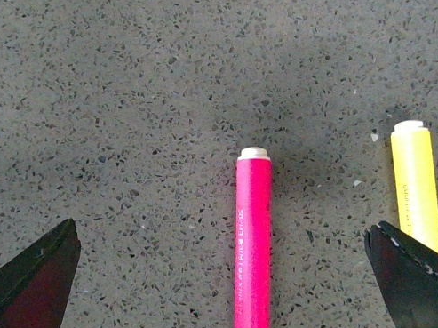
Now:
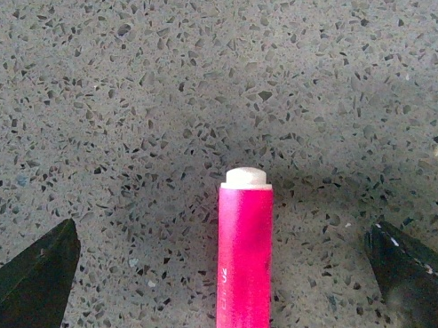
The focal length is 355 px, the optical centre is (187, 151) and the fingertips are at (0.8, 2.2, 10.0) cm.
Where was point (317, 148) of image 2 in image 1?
[299, 137]
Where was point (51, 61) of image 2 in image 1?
[122, 80]
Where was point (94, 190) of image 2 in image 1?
[152, 165]
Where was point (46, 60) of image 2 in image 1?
[119, 79]
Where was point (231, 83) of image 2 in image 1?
[243, 95]
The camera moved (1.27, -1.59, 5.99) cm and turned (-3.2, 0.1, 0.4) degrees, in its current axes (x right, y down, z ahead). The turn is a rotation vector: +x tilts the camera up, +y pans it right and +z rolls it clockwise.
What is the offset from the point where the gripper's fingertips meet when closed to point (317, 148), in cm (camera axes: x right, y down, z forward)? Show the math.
In image 1: (299, 137)
Lens distortion: small
With the camera's turn undone = (299, 137) rotated by (3.2, -0.1, -0.4) degrees = (299, 116)
Disparity in y = 116 - 148 = -32 px
Pixels from centre = 116 - 151 = -35 px
Depth = (focal length × move down - pixels from centre × move ahead) / disparity = (355 × (-1.59) - (-35) × 5.99) / (-32) = (-564.45 - (-209.65)) / (-32) = -354.8 / (-32) = 11.1 cm
Right of the camera = (x - centre x) × depth / focal length = (317 - 187) × 11.1 / 355 = 4.1 cm
Down from the camera = (y - centre y) × depth / focal length = (148 - 151) × 11.1 / 355 = -0.1 cm
From the fingertips = (right, down, depth) - fingertips = (4.1, -0.1, 11.1) - (0.8, 2.2, 10.0) = (3.3, -2.3, 1.1) cm
Between the fingers? no
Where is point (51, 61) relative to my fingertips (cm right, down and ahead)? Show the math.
In image 1: (122, 80)
Lens distortion: small
With the camera's turn undone = (122, 80) rotated by (3.2, -0.1, -0.4) degrees = (120, 60)
Disparity in x = 120 - 51 = 69 px
Pixels from centre = 120 - 187 = -67 px
Depth = (focal length × move right - pixels from centre × move ahead) / disparity = (355 × 1.27 - (-67) × 5.99) / 69 = (450.85 - (-401.33)) / 69 = 852.18 / 69 = 12.4 cm
Right of the camera = (x - centre x) × depth / focal length = (51 - 187) × 12.4 / 355 = -4.8 cm
Down from the camera = (y - centre y) × depth / focal length = (61 - 151) × 12.4 / 355 = -3.1 cm
From the fingertips = (right, down, depth) - fingertips = (-4.8, -3.1, 12.4) - (0.8, 2.2, 10.0) = (-5.6, -5.3, 2.4) cm
Between the fingers? no
